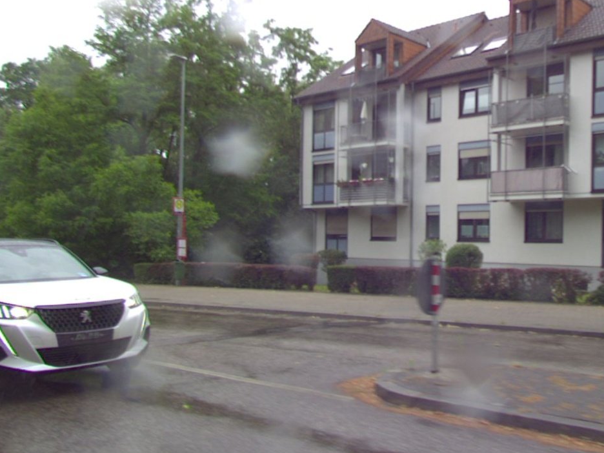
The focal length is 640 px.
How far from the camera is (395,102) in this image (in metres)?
29.6

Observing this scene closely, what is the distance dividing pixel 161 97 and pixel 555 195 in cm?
2156

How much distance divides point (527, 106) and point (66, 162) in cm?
2223

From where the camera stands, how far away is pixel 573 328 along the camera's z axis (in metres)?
10.8

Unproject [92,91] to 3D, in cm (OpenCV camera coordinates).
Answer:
(-1019, -649, 3433)

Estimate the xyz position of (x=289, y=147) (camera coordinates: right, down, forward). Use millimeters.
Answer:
(-838, -6042, 51821)

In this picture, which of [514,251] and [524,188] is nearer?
[524,188]

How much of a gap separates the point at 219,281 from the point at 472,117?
12.6m

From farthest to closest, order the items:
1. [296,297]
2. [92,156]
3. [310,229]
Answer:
[310,229]
[92,156]
[296,297]

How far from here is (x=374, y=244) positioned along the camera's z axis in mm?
31718

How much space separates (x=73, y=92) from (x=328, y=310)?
2391 cm

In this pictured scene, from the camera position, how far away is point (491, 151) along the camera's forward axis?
87.2ft

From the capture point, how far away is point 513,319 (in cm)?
1207

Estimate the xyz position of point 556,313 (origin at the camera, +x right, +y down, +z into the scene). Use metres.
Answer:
(5.29, 1.76, 12.76)

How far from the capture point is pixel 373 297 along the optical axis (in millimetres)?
18317

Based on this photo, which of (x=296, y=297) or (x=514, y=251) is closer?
(x=296, y=297)

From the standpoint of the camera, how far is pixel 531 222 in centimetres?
2542

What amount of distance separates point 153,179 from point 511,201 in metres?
15.5

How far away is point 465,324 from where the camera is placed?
1210cm

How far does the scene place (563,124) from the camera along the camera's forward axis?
888 inches

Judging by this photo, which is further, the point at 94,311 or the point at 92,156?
the point at 92,156

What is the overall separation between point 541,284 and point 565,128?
10229mm

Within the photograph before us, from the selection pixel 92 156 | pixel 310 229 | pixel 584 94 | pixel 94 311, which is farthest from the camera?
pixel 310 229
